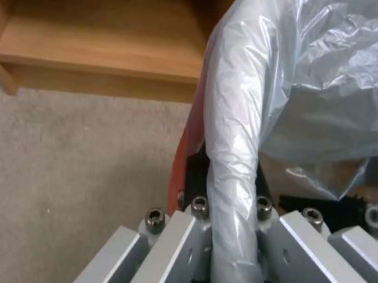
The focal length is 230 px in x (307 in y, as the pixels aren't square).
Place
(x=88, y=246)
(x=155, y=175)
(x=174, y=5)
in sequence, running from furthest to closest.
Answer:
(x=174, y=5) → (x=155, y=175) → (x=88, y=246)

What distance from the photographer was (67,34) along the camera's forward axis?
1.353 ft

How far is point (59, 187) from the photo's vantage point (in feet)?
1.202

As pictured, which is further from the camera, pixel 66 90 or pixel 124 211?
pixel 66 90

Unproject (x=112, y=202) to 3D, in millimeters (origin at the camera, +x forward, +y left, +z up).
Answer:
(371, 123, -74)

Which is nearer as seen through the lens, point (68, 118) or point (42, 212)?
point (42, 212)

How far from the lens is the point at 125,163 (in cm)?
40.1

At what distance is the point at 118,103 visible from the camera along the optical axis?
1.479ft

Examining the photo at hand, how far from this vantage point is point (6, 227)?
332mm

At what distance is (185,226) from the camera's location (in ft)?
0.286

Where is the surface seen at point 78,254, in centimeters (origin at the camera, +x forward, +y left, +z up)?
(33.1, 16.0, -12.4)

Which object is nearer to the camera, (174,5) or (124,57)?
(124,57)

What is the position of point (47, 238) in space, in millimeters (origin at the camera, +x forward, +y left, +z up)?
(334, 206, -106)

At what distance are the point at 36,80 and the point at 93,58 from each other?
0.117 metres

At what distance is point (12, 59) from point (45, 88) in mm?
64

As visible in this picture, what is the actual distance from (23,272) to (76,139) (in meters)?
0.168

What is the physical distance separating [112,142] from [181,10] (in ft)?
0.854

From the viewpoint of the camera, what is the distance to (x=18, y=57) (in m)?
0.378

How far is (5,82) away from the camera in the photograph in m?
0.405

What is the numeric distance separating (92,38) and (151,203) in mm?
251

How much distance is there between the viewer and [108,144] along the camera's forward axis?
412mm

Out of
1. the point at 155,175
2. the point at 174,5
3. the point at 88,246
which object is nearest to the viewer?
the point at 88,246

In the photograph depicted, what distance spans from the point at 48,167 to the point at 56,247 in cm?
10.3
